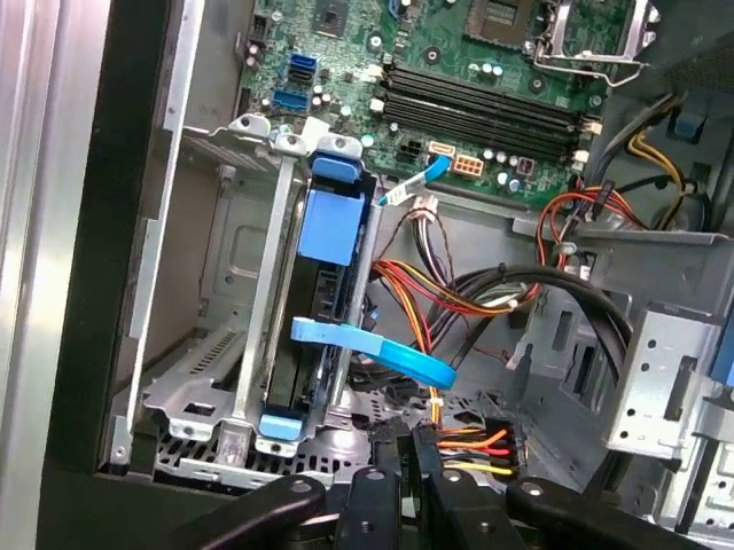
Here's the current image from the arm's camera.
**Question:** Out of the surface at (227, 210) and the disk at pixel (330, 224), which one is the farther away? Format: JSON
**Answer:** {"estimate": "surface at (227, 210)"}

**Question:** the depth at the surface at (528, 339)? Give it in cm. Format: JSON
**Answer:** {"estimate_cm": 29.2}

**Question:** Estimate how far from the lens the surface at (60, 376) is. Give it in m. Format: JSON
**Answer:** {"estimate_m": 0.161}

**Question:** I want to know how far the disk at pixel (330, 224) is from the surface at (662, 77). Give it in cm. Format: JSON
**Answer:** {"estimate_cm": 25.7}

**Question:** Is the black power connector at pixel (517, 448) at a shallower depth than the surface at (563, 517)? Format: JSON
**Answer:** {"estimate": false}

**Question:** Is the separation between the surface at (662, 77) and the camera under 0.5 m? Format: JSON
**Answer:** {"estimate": true}

